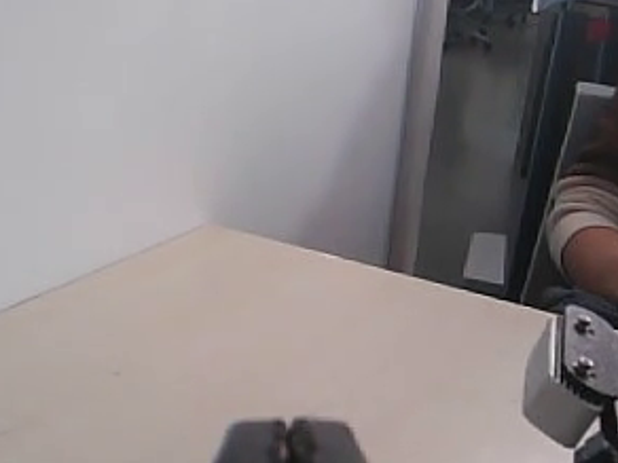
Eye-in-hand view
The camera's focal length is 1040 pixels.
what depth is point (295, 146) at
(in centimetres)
119.7
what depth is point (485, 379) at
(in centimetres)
79.8
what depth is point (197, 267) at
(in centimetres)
95.6
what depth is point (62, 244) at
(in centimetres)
84.9
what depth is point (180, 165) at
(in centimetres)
98.4
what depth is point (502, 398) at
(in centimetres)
77.4
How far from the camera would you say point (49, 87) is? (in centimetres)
79.3
